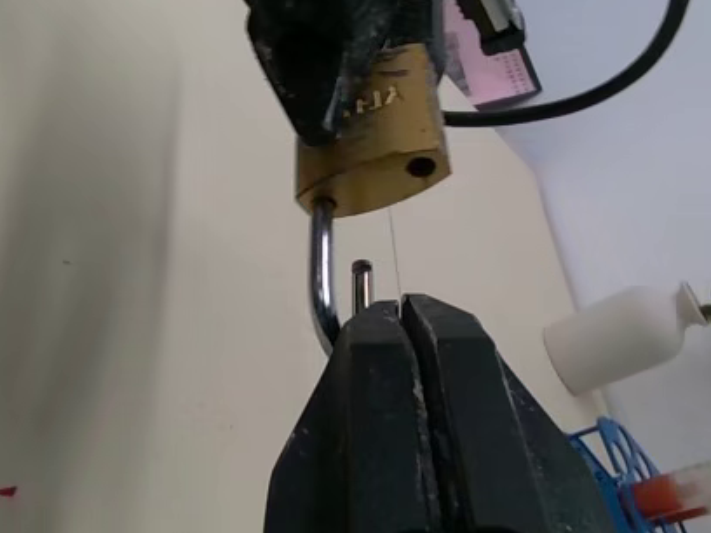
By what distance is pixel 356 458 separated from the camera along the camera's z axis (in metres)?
0.064

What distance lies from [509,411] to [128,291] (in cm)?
21.7

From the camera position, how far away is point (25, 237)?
0.761 feet

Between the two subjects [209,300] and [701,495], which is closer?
[209,300]

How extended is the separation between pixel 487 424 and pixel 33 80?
263 millimetres

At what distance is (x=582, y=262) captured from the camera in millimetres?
870

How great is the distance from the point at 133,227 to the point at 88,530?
0.401ft

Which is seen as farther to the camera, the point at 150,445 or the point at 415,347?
the point at 150,445

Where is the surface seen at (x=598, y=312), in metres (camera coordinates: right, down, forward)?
(0.227, 0.043, 0.647)

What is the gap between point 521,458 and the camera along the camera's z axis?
64 mm

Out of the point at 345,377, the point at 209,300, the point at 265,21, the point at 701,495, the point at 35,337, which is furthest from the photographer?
the point at 701,495

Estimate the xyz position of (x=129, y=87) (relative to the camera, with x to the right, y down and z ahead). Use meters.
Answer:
(-0.106, -0.084, 0.317)

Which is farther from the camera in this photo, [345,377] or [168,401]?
[168,401]

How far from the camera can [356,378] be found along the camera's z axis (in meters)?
0.072

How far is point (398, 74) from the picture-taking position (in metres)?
0.115

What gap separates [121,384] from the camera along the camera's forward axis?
0.779ft

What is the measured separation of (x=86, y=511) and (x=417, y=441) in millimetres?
175

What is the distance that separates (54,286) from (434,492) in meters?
0.203

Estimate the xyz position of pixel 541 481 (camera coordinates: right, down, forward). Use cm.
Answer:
(1.7, 2.0, 6.4)

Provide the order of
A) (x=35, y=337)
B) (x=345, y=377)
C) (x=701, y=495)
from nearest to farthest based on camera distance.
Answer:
(x=345, y=377)
(x=35, y=337)
(x=701, y=495)

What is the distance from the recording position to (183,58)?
0.365m

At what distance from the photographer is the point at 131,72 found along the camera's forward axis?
0.324 metres

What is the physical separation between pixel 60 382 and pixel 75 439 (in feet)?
0.063
